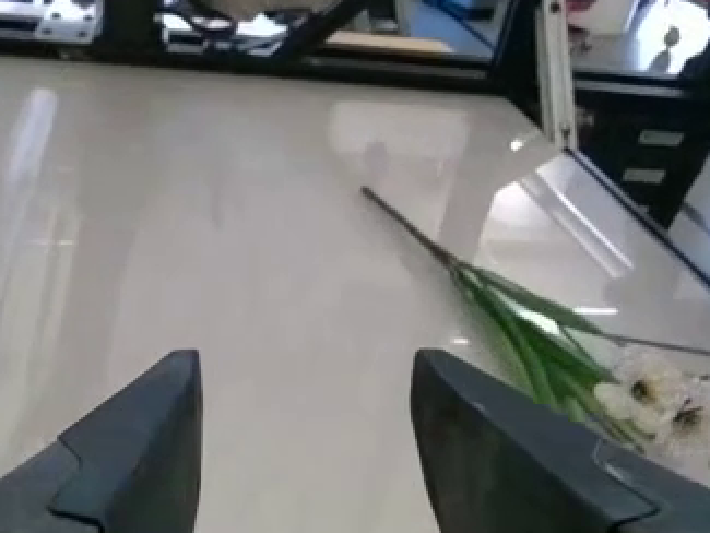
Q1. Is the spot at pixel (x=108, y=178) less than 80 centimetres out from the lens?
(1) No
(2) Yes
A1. 2

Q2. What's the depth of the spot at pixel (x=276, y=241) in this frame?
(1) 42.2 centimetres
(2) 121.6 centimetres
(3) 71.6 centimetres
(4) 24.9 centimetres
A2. 1

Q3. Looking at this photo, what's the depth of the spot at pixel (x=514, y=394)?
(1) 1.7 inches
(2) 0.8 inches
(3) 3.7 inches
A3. 3

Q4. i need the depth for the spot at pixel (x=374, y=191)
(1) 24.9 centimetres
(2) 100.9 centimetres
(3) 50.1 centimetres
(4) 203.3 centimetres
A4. 3

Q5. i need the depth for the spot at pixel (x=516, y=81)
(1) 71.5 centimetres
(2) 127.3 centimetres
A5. 1

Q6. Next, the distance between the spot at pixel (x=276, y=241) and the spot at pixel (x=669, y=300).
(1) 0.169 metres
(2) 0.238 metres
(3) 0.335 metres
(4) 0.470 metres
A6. 2

